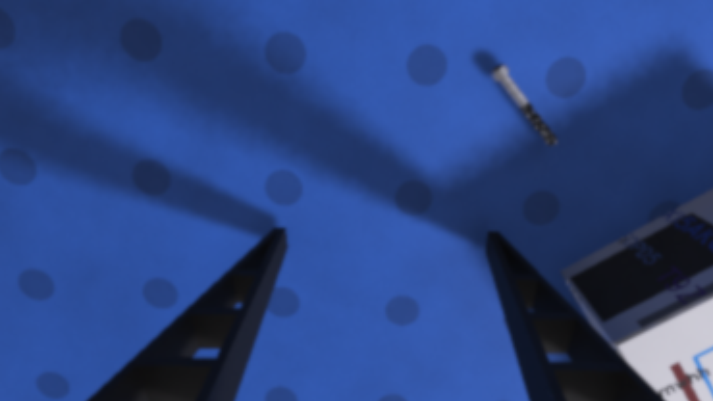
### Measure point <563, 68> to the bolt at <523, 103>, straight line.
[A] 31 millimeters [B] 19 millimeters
B

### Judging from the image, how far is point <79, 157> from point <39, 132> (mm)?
15 millimeters

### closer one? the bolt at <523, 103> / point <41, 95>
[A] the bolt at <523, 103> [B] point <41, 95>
A

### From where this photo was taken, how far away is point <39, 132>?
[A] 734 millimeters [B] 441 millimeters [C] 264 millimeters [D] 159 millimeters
D

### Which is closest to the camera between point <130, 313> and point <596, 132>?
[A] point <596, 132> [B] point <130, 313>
A

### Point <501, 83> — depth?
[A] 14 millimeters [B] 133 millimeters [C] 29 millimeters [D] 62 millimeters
B

